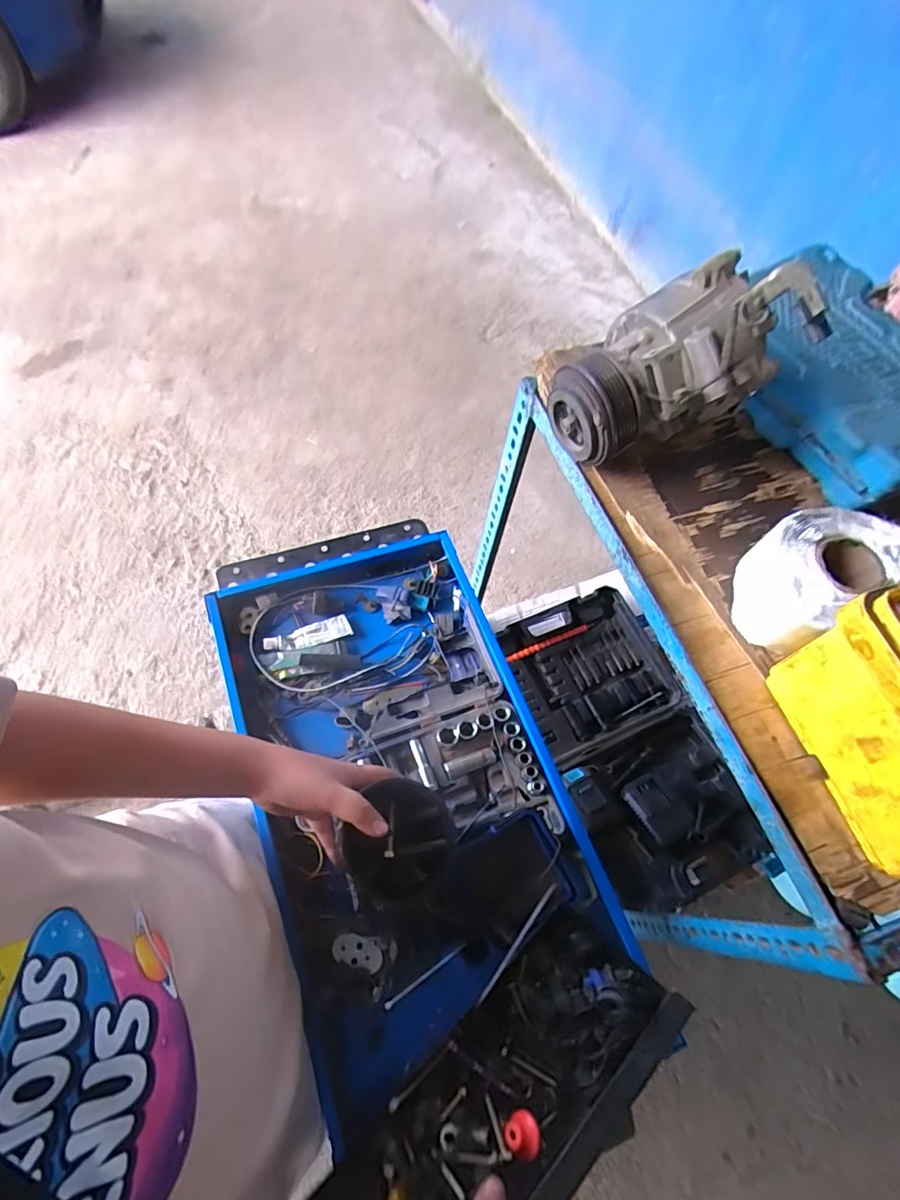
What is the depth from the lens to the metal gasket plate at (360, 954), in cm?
54.4
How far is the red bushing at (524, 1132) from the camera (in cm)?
36.1
